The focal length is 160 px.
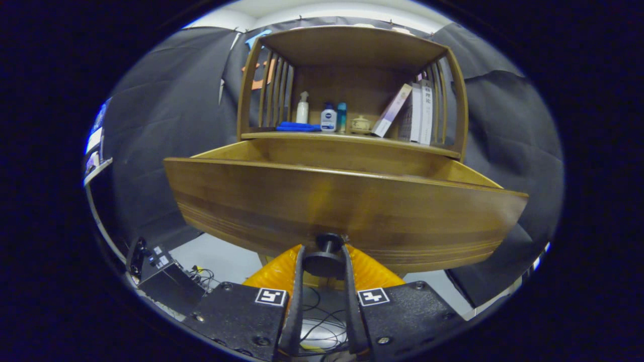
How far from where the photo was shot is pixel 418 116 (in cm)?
41.4

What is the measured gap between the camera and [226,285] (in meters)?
0.06

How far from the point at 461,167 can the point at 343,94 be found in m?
0.55

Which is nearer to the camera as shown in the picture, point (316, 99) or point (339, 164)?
point (339, 164)

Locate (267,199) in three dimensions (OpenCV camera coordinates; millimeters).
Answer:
(-54, 17, 141)

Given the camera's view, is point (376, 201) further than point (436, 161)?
No

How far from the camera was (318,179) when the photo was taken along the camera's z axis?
0.13 metres

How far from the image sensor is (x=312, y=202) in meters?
0.14

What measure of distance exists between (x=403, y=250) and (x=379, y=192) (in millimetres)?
88

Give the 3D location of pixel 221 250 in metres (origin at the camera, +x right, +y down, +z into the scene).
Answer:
(-0.747, 0.545, 0.874)

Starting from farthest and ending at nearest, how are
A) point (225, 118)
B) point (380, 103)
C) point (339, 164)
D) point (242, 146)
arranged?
point (225, 118)
point (380, 103)
point (339, 164)
point (242, 146)

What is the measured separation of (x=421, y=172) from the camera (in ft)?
1.34

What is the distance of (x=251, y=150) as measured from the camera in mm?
378

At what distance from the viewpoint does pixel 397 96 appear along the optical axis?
15.85 inches

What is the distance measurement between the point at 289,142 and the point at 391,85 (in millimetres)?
508

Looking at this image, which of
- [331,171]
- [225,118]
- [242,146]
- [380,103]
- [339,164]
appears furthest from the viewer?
[225,118]

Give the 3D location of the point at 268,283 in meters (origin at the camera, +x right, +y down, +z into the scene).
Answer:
(-0.036, 0.071, 0.076)

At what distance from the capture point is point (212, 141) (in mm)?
978

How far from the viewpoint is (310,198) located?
0.443 ft

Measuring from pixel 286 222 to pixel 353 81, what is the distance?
2.216 feet

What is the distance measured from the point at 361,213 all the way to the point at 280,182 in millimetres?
75

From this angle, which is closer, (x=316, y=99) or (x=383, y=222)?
(x=383, y=222)

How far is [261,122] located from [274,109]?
0.11 metres
